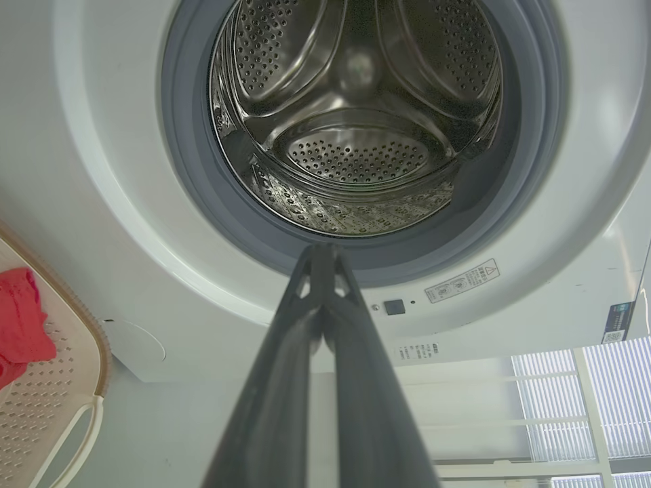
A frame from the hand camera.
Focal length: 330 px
Operator: Need to know the nearer one: the basket @ (66,379) or pixel (539,171).
Options: the basket @ (66,379) | pixel (539,171)
Robot: pixel (539,171)
Operator: Need to know the nearer one: pixel (352,76) or pixel (428,354).
Options: pixel (428,354) | pixel (352,76)
Robot: pixel (428,354)
Operator: Pixel (18,439) is how far from the camera?
Options: 55.0 in | 13.7 in | 27.4 in
Robot: 13.7 in
Operator: Which is nearest the camera out of pixel (3,109) and pixel (25,318)?
Options: pixel (3,109) | pixel (25,318)
Robot: pixel (3,109)
Operator: what depth is pixel (209,125) at
Options: 14.6 in | 27.5 in
Robot: 14.6 in
Operator: How far apart are pixel (25,318) and pixel (539,171) in real space, point to point?
Options: 20.6 in | 37.7 in
Robot: 20.6 in
